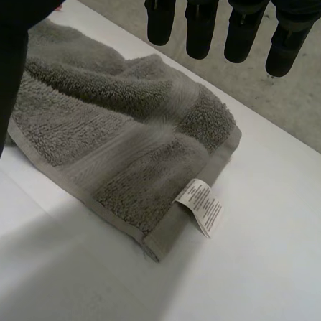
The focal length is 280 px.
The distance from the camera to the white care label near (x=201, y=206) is 24 centimeters.
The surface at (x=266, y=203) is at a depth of 31 centimeters.
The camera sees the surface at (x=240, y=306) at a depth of 19 centimeters.
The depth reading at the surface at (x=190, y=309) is 17 centimeters.
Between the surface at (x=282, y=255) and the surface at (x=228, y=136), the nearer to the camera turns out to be the surface at (x=282, y=255).
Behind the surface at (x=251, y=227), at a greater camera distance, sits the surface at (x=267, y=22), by 30 centimeters.
